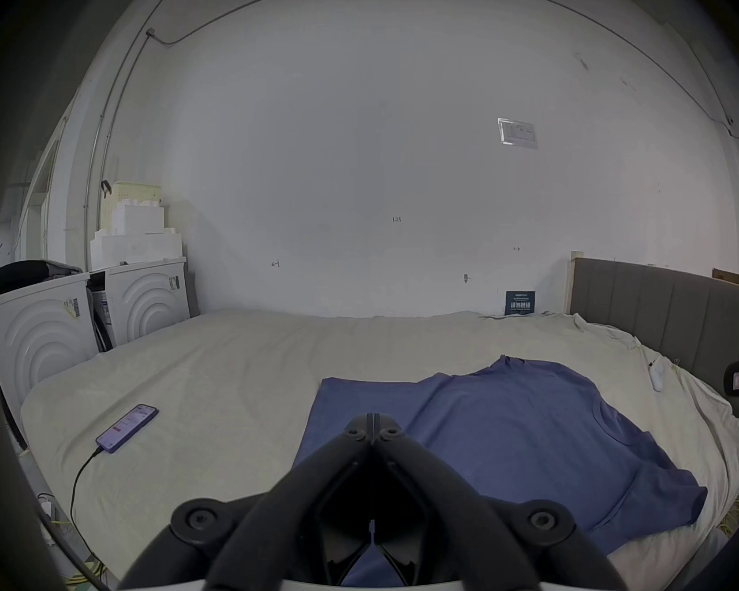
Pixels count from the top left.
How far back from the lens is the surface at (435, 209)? 113.1 cm or so.
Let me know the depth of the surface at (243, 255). About 129.2 cm from the camera.
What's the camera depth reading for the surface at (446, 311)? I'd say 120.4 cm.
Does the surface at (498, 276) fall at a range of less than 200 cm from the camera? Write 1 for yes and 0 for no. 1
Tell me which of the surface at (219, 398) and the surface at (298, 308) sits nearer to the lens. The surface at (219, 398) is nearer.
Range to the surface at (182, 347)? It's 70.9 cm away.
